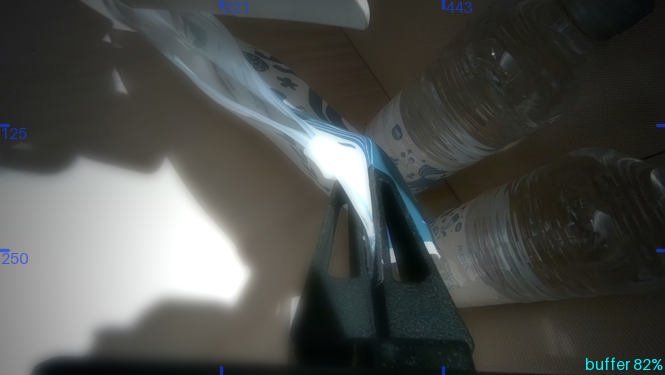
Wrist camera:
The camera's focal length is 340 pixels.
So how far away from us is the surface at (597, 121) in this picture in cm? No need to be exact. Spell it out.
twenty-one centimetres
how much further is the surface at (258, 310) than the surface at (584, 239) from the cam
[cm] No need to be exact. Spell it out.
six centimetres
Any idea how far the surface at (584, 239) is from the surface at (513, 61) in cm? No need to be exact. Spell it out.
nine centimetres
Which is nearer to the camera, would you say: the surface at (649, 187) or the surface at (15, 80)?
the surface at (649, 187)
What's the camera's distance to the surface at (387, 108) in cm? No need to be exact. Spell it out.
twenty-three centimetres
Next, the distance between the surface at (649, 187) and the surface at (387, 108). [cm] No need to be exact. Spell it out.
fourteen centimetres
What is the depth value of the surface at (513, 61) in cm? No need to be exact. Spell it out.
sixteen centimetres
